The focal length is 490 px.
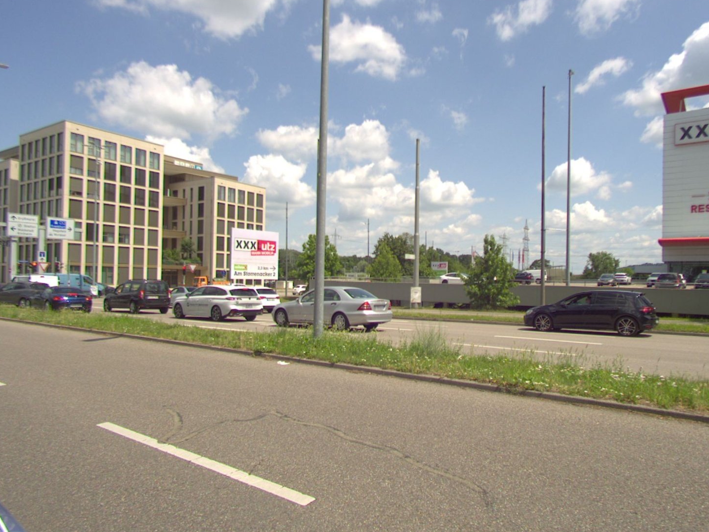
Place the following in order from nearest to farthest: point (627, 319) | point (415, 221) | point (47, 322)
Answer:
point (627, 319), point (47, 322), point (415, 221)

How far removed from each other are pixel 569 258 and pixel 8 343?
27.1m

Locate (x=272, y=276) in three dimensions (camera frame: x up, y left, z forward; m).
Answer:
(-0.94, 7.42, 44.94)

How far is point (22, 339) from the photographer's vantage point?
41.1ft

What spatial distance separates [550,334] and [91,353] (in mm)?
12593

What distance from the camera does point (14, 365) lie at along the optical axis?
8.81 metres

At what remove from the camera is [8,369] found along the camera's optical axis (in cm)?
831

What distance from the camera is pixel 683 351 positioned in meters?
10.7

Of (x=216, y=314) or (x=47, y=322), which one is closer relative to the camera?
(x=47, y=322)

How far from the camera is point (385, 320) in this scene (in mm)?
15394

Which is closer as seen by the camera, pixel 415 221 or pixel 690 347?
pixel 690 347

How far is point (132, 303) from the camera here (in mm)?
24389

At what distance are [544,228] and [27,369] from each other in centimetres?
2198

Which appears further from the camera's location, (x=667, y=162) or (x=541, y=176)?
(x=667, y=162)

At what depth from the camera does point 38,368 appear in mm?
8445

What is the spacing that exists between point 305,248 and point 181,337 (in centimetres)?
4543

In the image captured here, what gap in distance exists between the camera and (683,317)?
20.4m

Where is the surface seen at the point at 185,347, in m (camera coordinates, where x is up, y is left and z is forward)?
(-1.66, 3.51, 10.40)

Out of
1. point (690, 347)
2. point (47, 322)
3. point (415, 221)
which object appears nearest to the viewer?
point (690, 347)

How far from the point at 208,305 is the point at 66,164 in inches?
2992

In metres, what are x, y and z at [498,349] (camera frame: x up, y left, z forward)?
(-1.81, -3.23, 10.77)

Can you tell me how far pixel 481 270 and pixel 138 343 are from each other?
19815 mm

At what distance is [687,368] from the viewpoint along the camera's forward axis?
327 inches
